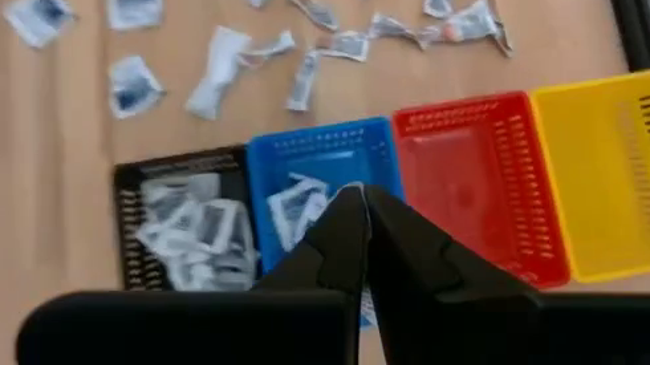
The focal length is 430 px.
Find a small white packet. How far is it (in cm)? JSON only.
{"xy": [40, 15], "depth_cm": 40.8}
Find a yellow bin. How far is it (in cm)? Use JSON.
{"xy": [636, 226], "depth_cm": 37.2}
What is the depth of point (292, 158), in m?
0.38
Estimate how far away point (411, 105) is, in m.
0.40
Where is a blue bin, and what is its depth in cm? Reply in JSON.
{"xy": [340, 153], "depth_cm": 38.6}
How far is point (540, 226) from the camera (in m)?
0.34
